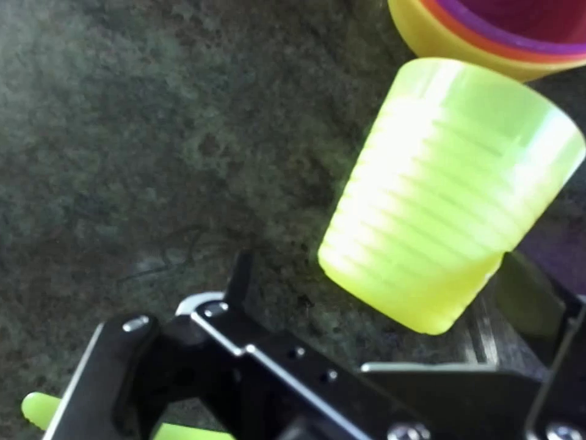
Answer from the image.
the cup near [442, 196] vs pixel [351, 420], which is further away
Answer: the cup near [442, 196]
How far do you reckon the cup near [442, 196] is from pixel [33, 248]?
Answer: 17.6 cm
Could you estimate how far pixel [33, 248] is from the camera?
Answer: 20.2 cm
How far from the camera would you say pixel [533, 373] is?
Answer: 20.4 cm
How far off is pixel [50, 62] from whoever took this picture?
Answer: 21.2 cm
